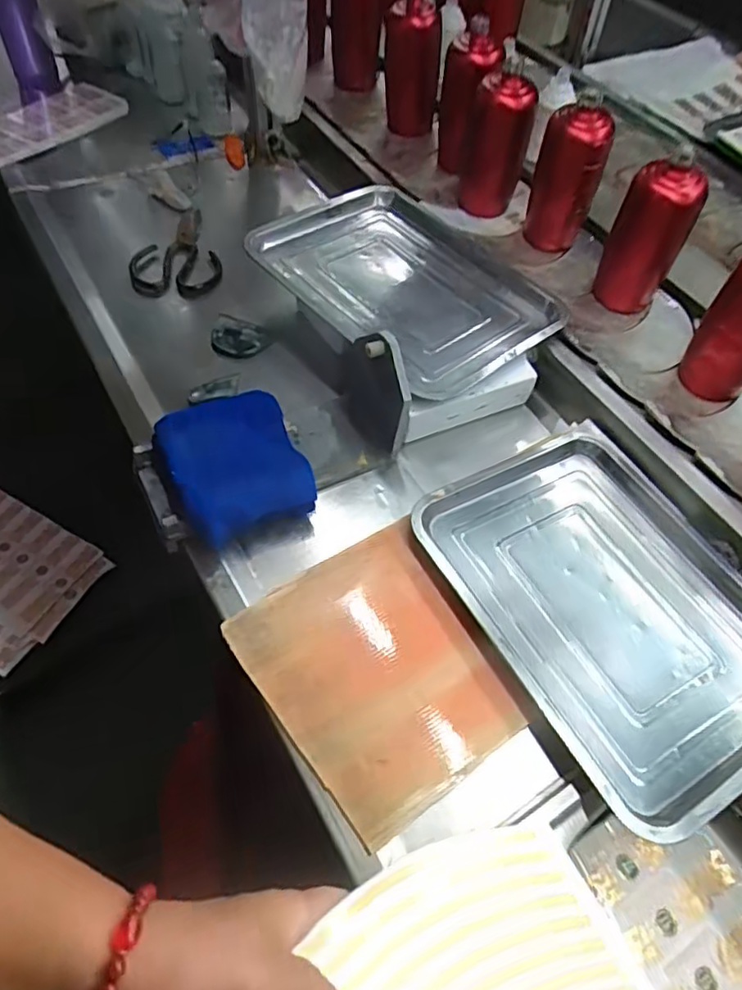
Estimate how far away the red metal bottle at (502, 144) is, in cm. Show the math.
Edge pixels: (513, 72), (479, 218)
True size ≈ 20.5 cm
Size in pixels = sqrt((513 - 479)^2 + (218 - 72)^2) = 150 px
Focal length ≈ 620 px
Depth = focal length * true size / size in pixels = 620 * 20.5 / 150 = 84.7 cm
